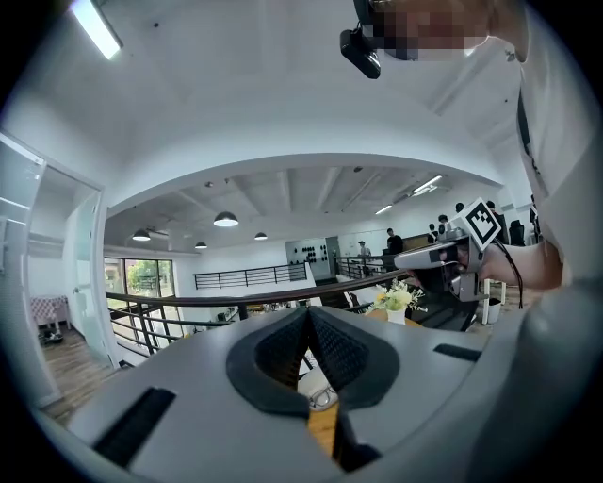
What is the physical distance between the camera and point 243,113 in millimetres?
1324

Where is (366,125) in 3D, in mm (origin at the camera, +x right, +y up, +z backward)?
(797, 1420, -1407)

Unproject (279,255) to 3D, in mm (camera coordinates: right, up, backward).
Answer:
(-1338, -883, -7887)

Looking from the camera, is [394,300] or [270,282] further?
[270,282]

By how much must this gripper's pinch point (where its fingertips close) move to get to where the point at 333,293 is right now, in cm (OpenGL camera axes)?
(24.1, -39.9, -101.4)

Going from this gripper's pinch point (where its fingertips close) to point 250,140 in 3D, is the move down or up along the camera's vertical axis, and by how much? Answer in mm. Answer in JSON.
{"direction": "up", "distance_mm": 1109}

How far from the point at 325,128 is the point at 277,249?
275.43 inches

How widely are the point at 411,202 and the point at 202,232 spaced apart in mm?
11974

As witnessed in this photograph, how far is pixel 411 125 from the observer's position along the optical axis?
1497 millimetres

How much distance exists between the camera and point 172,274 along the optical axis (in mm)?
5874

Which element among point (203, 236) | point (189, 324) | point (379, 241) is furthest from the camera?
point (379, 241)

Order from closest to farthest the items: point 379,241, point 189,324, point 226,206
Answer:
point 189,324 → point 226,206 → point 379,241

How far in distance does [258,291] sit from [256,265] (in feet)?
4.693

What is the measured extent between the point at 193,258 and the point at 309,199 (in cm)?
755.5

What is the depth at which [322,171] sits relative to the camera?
4292mm

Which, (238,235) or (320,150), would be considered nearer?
(320,150)

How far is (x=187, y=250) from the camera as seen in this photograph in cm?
561.4

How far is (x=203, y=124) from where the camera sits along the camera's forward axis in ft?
4.202

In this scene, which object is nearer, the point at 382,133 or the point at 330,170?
the point at 382,133

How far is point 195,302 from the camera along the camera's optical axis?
103.1 centimetres

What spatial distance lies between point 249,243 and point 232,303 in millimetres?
7084

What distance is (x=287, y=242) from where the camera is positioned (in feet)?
27.745

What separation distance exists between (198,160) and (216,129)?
1.536ft

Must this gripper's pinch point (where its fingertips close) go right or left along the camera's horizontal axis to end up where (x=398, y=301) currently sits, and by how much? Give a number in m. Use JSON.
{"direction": "right", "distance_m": 0.374}

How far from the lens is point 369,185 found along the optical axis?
5.082 metres

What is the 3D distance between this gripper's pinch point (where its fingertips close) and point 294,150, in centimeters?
151.4

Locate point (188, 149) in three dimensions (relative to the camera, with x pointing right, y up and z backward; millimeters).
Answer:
(-1334, 1053, -1227)
